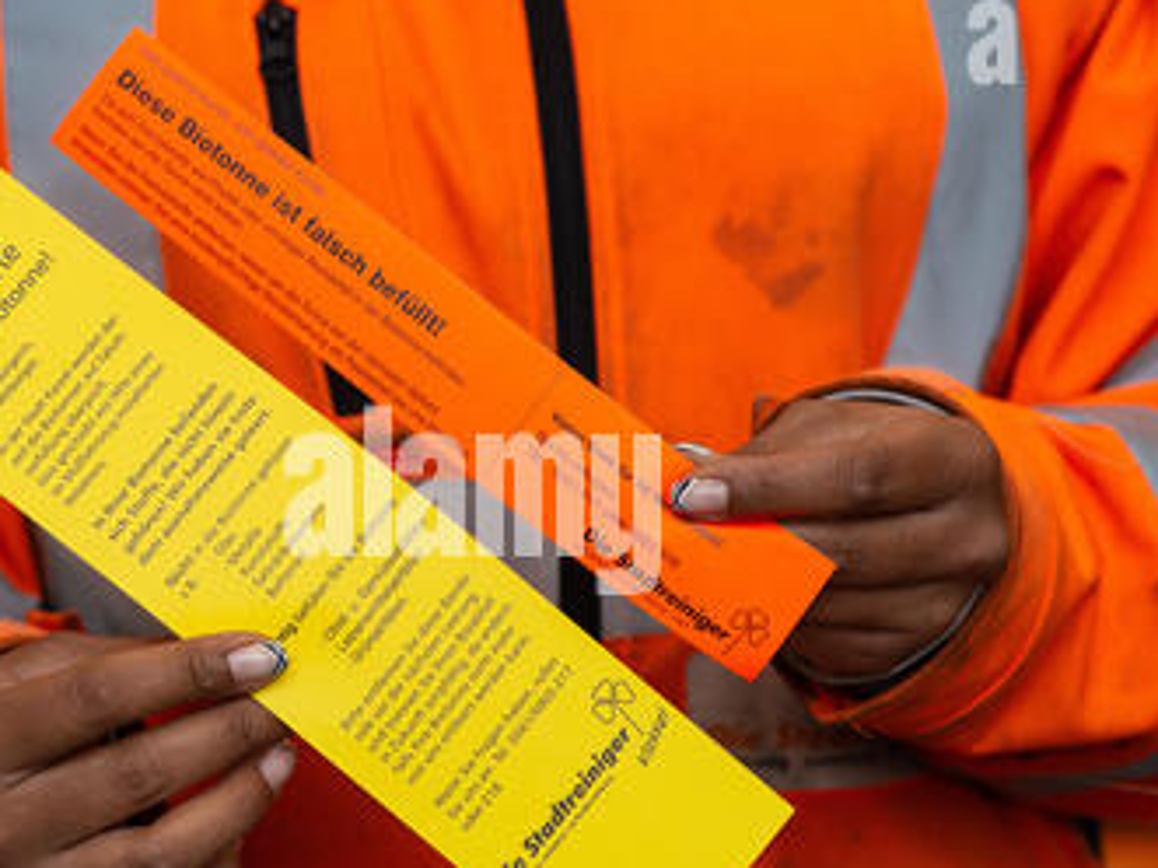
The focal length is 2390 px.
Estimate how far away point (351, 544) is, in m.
0.680
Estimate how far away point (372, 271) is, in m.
0.693
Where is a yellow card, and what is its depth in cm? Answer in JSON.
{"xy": [274, 568], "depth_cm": 67.8}
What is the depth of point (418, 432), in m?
0.697
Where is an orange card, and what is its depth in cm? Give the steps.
Location: (435, 355)
Endpoints: (92, 82), (785, 635)
Size in the image = sqrt((785 - 92)**2 + (635 - 82)**2) = 887 px
Actual size ~ 25.6 cm
Distance = focal length * actual size / size in the image = 2390 * 25.6 / 887 = 69.0 cm
